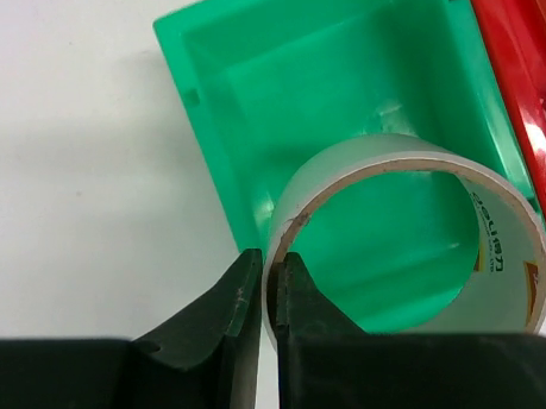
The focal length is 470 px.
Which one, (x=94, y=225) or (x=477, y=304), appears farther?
(x=94, y=225)

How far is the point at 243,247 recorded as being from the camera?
0.20m

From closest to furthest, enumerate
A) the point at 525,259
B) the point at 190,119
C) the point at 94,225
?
the point at 525,259 < the point at 190,119 < the point at 94,225

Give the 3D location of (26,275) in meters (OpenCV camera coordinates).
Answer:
(-0.156, 0.045, 0.298)

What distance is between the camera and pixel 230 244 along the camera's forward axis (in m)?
0.28

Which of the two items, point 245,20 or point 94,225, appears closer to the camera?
point 245,20

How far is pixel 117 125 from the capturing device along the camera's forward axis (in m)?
0.28

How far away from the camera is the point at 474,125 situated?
0.18 metres

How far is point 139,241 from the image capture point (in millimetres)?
284

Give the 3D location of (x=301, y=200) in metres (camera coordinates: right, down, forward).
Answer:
(0.008, -0.001, 0.129)

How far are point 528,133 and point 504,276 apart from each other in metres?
0.06

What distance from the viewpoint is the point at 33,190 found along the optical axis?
11.47 inches

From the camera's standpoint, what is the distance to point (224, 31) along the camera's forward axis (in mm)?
201

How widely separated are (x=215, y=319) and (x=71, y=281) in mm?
235

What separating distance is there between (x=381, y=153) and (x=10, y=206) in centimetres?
25.8

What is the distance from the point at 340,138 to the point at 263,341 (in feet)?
0.42

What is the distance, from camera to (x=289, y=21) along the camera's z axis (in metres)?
0.22

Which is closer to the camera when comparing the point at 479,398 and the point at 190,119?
the point at 479,398

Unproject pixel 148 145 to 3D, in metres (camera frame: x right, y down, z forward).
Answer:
(-0.074, -0.035, 0.277)

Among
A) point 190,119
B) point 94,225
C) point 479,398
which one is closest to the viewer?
point 479,398

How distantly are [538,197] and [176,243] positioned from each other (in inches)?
7.61

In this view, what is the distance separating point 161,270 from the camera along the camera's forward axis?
284 mm

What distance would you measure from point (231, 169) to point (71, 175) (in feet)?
0.47
